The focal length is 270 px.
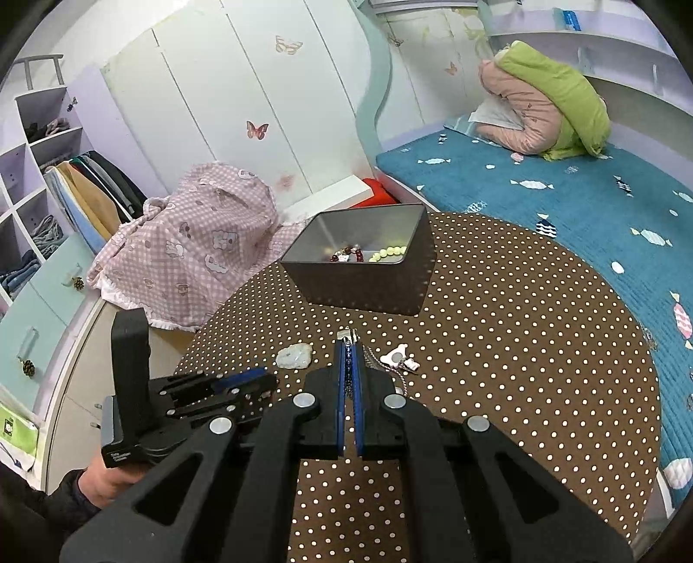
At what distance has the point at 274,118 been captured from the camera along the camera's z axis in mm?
1194

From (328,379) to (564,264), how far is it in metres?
0.267

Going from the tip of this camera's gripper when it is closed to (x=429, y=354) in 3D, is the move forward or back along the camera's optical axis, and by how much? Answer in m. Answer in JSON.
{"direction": "forward", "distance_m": 0.087}

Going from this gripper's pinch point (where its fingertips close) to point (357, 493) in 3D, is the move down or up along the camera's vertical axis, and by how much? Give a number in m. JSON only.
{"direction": "down", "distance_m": 0.119}

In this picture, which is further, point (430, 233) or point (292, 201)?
point (292, 201)

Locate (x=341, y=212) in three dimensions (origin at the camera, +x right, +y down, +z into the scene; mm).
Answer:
(-6, -84, 315)

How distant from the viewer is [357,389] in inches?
3.51

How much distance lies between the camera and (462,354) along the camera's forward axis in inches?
8.02

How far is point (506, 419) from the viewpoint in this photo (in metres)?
0.151

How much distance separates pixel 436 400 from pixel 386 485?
0.250ft

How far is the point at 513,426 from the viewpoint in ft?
0.468

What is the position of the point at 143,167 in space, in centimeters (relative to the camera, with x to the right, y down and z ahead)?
(-110.8, -62.3, 104.4)

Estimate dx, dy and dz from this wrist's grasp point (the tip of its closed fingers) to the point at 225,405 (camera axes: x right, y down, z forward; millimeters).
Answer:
(-99, 63, 55)

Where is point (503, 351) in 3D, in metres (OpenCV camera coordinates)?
(0.129, 0.057, 0.188)

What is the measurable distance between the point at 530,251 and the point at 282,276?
13.19 inches

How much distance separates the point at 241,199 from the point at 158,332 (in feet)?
2.278

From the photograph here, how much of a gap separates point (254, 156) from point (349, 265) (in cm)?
134.9

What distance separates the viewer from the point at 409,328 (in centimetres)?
24.4

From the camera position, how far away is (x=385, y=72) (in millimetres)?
1131

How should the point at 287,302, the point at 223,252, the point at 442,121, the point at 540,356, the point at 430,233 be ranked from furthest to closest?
1. the point at 442,121
2. the point at 223,252
3. the point at 287,302
4. the point at 430,233
5. the point at 540,356

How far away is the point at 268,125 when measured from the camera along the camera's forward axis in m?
1.210

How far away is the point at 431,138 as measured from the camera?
4.408ft

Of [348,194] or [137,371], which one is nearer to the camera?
[137,371]

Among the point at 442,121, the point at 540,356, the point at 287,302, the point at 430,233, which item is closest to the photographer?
the point at 540,356

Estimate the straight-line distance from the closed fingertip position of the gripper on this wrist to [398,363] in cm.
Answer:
10.2

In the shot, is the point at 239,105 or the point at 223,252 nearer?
the point at 223,252

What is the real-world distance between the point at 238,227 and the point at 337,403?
1.033 metres
